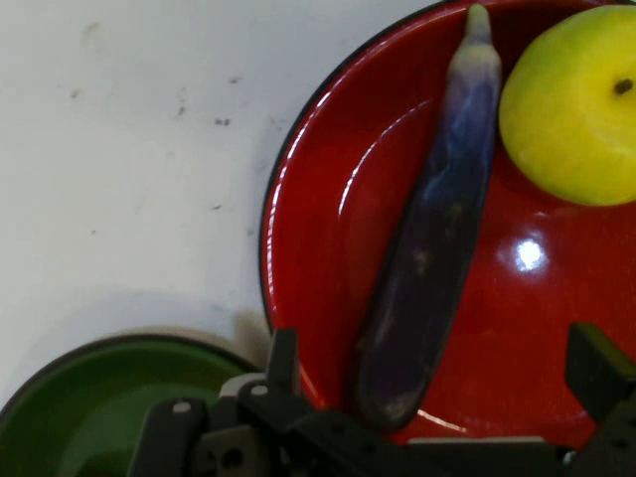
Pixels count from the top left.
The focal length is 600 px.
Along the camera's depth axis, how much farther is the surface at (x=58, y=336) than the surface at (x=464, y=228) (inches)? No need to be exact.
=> approx. 3 inches
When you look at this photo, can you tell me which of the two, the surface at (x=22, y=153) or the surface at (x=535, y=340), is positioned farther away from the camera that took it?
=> the surface at (x=22, y=153)
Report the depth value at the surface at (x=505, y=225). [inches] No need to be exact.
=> approx. 12 inches
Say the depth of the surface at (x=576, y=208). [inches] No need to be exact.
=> approx. 12 inches
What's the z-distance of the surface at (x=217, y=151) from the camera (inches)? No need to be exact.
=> approx. 14 inches
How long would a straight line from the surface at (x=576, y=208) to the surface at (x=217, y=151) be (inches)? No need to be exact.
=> approx. 8 inches
